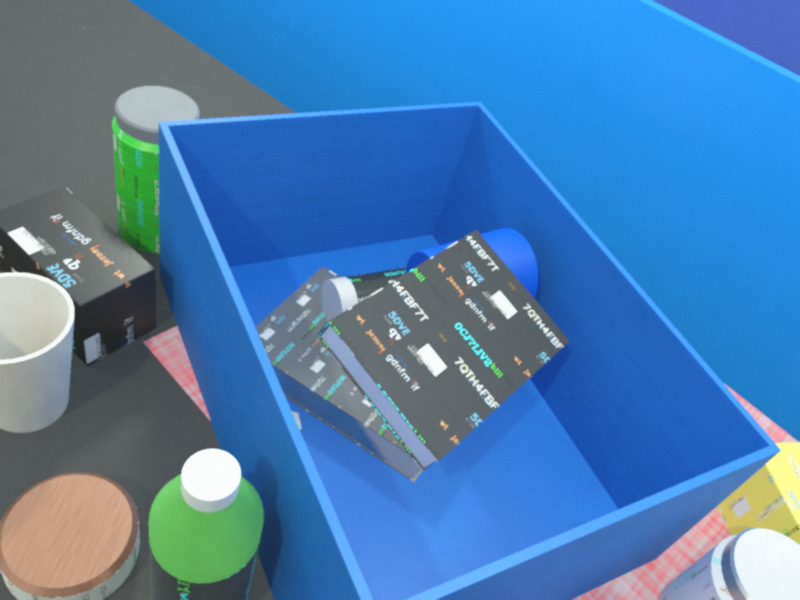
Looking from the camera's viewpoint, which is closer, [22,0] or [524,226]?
[524,226]

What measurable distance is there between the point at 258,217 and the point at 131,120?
0.136m

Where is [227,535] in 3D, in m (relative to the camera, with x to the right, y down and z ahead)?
(-0.093, 0.128, 0.389)

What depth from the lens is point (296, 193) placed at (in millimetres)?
662

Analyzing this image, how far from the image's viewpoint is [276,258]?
2.347 feet

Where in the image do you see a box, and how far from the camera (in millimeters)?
(82, 269), 558 millimeters

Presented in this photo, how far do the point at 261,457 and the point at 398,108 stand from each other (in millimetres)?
342

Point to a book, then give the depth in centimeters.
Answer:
(443, 346), 51.4 centimeters

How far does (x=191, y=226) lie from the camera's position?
1.691 ft

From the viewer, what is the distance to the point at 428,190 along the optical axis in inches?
29.17

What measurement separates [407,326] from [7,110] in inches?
21.91

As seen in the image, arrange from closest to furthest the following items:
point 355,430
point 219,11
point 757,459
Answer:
1. point 757,459
2. point 355,430
3. point 219,11

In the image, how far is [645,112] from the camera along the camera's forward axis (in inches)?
38.15

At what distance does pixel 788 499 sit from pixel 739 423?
133 mm

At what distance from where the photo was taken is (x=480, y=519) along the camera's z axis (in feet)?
1.879

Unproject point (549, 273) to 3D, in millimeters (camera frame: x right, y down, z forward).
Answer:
(132, -23, 634)

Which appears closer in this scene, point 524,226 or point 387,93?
point 524,226

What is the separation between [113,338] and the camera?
590 millimetres

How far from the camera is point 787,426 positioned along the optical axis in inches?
42.12
